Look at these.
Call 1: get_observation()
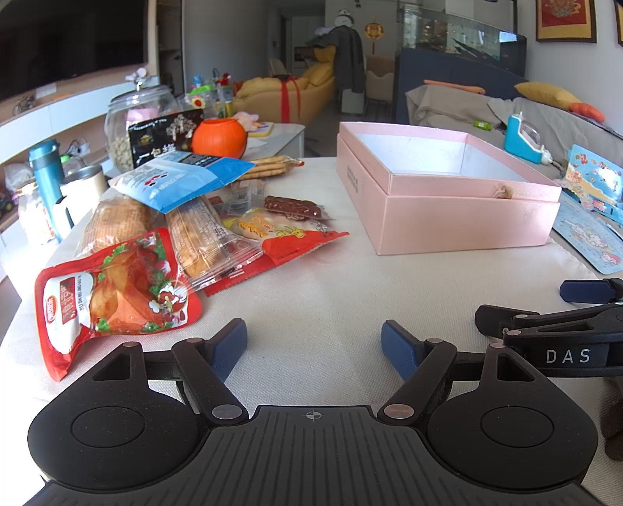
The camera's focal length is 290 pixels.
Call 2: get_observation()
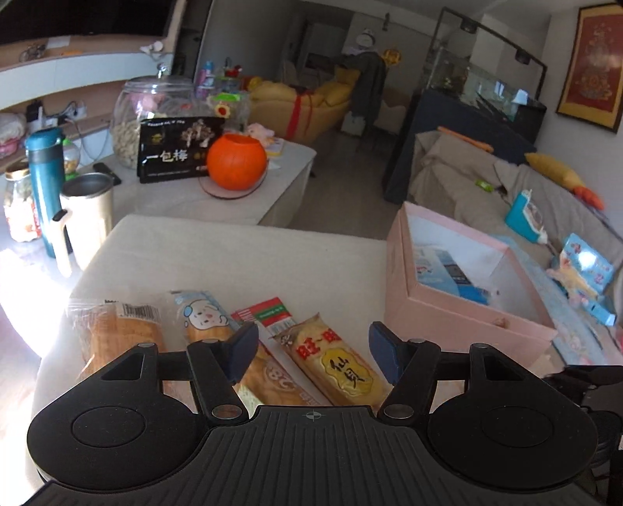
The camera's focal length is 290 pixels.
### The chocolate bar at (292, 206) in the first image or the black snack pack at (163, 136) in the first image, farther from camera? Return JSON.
{"estimate": "black snack pack"}

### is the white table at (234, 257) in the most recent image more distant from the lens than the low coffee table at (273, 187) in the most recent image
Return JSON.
{"estimate": false}

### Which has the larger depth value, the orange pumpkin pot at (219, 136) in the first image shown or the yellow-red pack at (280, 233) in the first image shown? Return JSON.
{"estimate": "orange pumpkin pot"}

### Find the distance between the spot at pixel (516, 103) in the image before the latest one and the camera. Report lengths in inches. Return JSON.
{"estimate_in": 52.3}

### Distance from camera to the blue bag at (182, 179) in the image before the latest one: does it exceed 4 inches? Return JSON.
{"estimate": true}

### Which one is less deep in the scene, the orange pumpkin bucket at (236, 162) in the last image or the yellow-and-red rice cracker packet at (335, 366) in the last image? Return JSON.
{"estimate": "yellow-and-red rice cracker packet"}

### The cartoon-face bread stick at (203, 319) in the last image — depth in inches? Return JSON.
{"estimate_in": 7.6}

